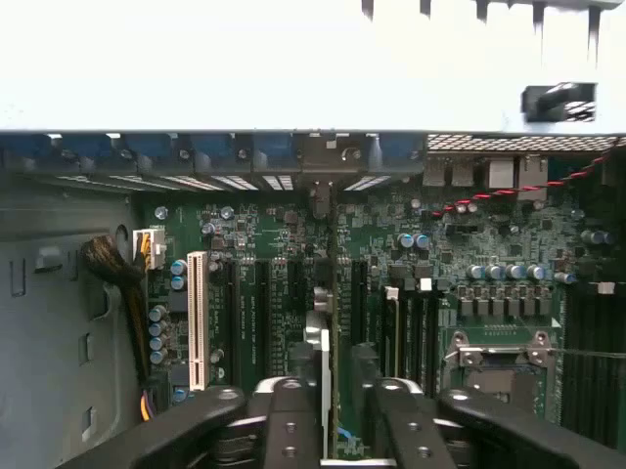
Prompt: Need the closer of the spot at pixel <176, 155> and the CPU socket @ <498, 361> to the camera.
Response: The spot at pixel <176, 155>

